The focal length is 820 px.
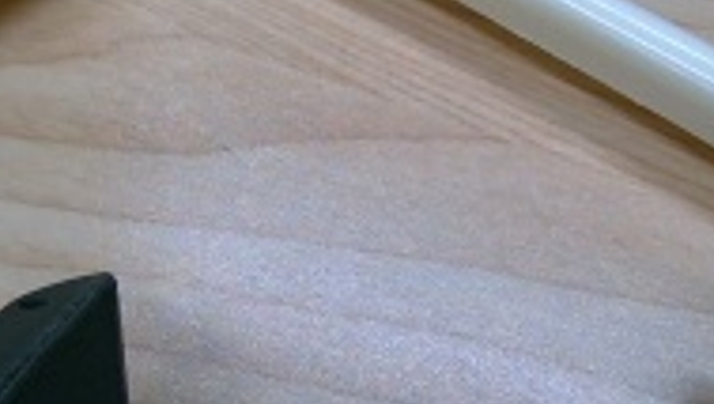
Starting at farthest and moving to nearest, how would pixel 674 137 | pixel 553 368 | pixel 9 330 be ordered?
pixel 674 137 → pixel 553 368 → pixel 9 330

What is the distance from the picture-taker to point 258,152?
0.126 meters

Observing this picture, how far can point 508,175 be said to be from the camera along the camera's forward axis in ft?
0.403

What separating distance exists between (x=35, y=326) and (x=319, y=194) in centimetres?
5.4

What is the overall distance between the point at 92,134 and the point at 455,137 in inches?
2.19

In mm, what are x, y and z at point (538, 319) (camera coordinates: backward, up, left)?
(-110, -16, -25)

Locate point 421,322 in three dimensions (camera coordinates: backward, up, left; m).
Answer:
(-0.110, -0.016, -0.009)

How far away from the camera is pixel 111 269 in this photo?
0.379 feet

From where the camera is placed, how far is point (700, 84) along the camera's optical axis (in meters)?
0.118

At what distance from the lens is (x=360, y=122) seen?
12.9 cm

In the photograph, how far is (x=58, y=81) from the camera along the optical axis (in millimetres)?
134

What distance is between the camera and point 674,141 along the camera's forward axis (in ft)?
0.413

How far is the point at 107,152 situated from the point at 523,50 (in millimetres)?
68

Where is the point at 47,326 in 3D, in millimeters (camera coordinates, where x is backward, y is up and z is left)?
(-75, -12, 28)

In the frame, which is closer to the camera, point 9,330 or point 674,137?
point 9,330

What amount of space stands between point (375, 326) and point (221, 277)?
0.075 feet

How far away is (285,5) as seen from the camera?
14.3cm

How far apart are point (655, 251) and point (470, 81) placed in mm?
40

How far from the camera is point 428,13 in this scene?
14.1 cm

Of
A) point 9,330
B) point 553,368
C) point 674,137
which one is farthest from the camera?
point 674,137

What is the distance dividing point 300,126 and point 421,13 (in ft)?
0.102

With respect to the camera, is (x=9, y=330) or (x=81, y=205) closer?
(x=9, y=330)
